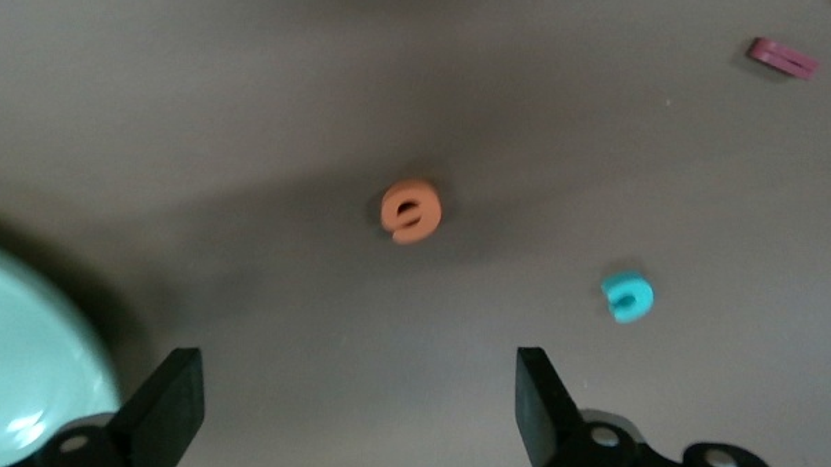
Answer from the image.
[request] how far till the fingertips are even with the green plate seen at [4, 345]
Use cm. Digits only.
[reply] 7.0
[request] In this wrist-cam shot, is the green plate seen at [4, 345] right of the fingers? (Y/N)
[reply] N
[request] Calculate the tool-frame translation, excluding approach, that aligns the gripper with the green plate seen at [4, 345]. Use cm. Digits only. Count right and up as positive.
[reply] [-16.4, -2.8]
